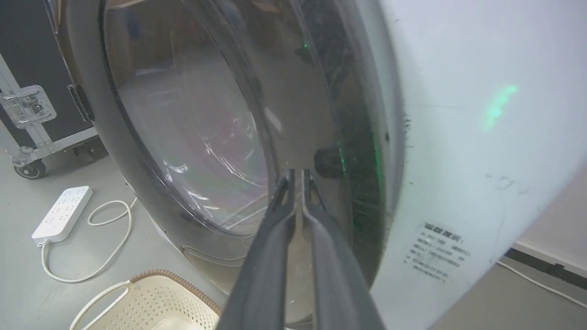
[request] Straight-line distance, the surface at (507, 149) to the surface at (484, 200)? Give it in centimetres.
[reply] I get 3.0cm.
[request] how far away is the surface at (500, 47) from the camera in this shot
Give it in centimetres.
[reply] It's about 8.5cm away.
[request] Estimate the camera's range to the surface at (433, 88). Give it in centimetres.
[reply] 10.5cm.
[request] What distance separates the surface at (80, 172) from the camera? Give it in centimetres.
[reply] 95.8cm.
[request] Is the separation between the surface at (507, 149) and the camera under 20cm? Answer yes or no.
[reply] Yes.
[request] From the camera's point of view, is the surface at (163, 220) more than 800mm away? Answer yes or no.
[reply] No.
